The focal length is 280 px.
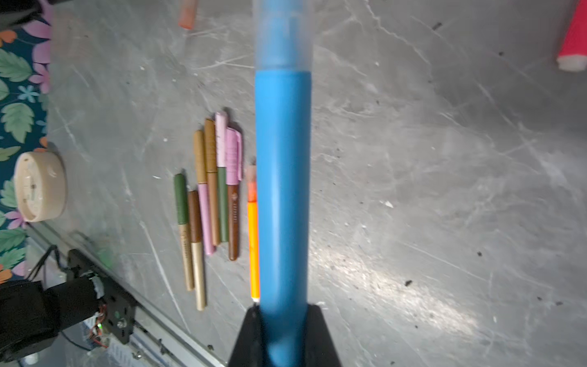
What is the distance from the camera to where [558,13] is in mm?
171

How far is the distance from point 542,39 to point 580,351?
0.187m

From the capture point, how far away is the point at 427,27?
8.07 inches

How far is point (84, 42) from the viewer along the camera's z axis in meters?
0.433

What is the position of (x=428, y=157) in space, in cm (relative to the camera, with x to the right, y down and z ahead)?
(10.2, -2.0, 21.5)

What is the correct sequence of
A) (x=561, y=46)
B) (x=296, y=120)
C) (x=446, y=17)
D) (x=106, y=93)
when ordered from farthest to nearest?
(x=106, y=93) > (x=446, y=17) > (x=561, y=46) > (x=296, y=120)

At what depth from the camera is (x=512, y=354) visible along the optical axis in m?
0.206

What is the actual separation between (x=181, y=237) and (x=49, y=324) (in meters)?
0.228

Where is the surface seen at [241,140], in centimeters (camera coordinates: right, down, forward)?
(-5.6, -4.5, 29.7)

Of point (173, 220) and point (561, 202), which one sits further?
point (173, 220)

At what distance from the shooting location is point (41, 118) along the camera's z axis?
0.569m

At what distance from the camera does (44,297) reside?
1.263 feet

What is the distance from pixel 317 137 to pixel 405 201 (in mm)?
90

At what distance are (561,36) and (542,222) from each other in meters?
0.111

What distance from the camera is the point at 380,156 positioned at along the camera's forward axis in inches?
9.09

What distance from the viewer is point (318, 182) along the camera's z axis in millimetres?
259

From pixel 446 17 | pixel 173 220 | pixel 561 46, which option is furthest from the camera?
pixel 173 220

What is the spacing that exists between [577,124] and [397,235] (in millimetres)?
129

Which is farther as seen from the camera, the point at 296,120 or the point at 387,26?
the point at 387,26

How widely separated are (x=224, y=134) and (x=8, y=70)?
56.0 cm

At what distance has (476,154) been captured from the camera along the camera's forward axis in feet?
0.659

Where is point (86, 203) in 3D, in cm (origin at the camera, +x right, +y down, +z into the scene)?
(-36.5, 3.3, 47.1)

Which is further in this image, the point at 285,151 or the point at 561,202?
the point at 561,202
